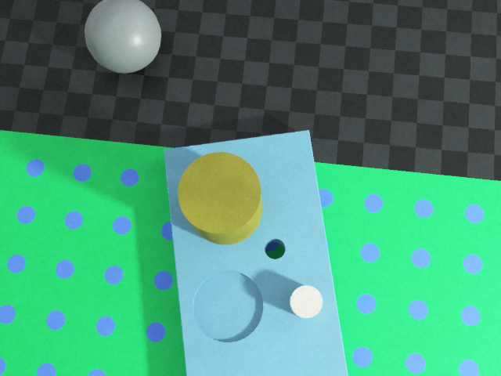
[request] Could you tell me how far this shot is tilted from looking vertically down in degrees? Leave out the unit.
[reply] 13
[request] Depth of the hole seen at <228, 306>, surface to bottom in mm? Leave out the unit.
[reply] 3
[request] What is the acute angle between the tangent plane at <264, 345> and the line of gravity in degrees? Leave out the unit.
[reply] 90
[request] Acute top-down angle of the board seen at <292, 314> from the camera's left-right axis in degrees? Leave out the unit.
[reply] 83
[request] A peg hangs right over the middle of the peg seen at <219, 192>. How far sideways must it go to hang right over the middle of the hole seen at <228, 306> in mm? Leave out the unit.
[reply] 69
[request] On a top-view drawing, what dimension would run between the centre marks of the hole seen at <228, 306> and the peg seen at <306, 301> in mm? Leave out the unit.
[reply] 54
